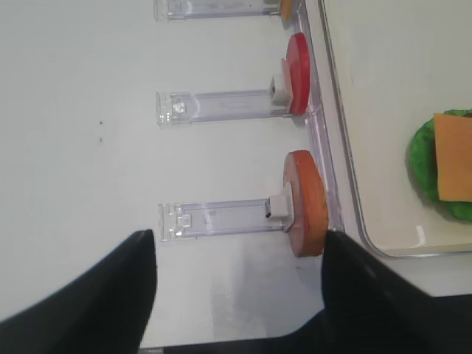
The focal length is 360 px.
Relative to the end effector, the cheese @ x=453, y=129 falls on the right.
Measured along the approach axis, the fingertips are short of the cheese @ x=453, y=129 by 9.2in.
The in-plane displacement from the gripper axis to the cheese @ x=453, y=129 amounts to 8.3in right and 1.2in down.
